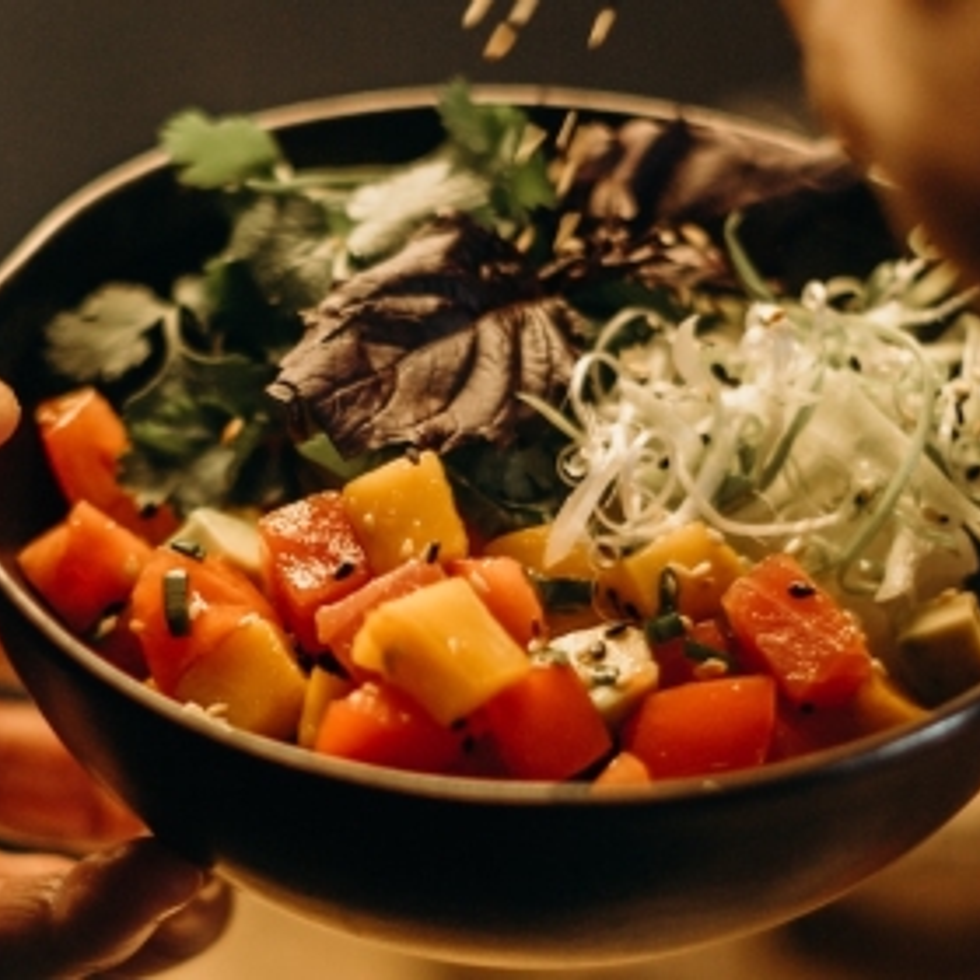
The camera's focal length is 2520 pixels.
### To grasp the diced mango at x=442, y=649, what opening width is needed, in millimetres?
Around 24 mm.

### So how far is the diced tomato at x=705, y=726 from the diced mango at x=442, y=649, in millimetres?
Around 42 mm.

